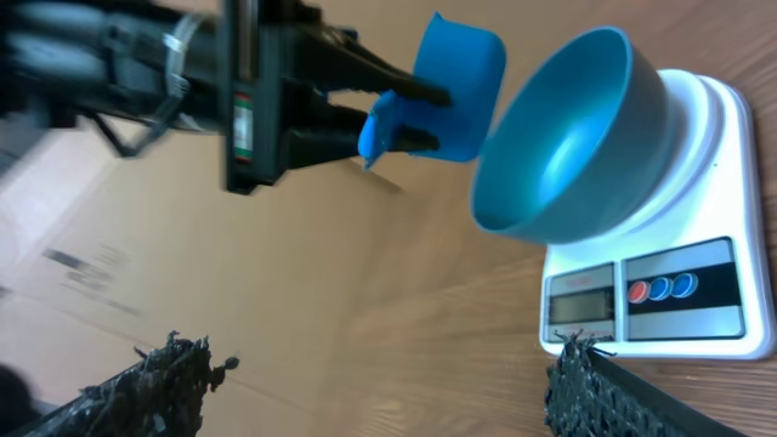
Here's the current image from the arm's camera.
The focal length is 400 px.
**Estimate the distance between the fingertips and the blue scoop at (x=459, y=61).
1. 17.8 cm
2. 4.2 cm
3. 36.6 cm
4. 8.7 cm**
1

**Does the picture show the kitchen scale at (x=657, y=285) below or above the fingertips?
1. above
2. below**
1

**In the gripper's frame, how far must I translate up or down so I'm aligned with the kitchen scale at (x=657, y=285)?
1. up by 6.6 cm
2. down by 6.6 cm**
2

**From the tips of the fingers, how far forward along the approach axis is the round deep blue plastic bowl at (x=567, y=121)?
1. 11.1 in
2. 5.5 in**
1

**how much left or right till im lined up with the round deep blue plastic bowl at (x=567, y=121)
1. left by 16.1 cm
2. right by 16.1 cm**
2

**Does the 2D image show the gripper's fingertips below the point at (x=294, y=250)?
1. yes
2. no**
1

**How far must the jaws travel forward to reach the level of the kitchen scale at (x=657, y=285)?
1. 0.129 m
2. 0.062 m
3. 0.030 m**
1

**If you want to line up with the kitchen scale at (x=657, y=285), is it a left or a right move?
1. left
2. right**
2

